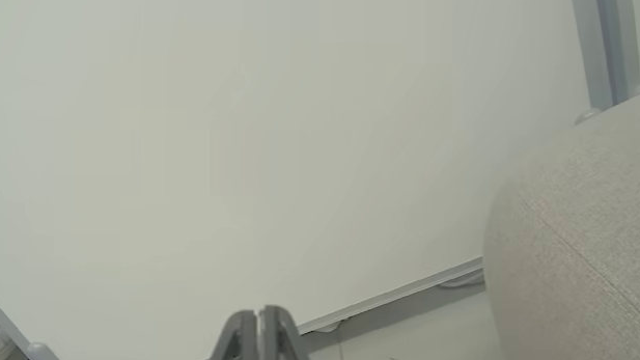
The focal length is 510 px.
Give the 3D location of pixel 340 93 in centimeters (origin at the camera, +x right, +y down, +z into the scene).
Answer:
(2.5, -11.1, 69.5)

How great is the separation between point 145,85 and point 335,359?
1.652ft

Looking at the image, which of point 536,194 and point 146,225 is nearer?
point 536,194

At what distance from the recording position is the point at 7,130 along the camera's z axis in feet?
2.15

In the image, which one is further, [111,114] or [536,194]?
[111,114]

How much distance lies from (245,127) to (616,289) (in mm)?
495

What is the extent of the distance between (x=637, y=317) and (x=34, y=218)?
0.72 metres

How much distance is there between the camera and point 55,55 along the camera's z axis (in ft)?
2.07

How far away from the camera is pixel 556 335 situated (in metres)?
0.34

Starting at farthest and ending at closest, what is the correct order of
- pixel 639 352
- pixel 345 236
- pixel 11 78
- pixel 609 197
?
pixel 345 236, pixel 11 78, pixel 609 197, pixel 639 352

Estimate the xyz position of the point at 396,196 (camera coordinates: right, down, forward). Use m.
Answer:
(0.108, 0.025, 0.758)

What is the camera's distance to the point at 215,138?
697 millimetres

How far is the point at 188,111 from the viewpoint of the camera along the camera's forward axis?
0.68m

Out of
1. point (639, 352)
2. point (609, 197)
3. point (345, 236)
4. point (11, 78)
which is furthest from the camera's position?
point (345, 236)

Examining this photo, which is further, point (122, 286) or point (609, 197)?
point (122, 286)

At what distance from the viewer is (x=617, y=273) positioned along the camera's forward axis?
30.2 centimetres

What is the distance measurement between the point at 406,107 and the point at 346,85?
85 mm

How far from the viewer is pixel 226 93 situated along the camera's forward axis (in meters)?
0.68

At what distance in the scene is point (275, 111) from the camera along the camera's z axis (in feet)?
2.27

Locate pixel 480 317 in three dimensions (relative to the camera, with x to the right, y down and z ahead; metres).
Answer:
(0.234, 0.204, 0.771)

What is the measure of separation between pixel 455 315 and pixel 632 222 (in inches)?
20.02

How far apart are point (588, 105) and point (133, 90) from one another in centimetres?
59.8

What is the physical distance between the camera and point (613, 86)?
28.61 inches
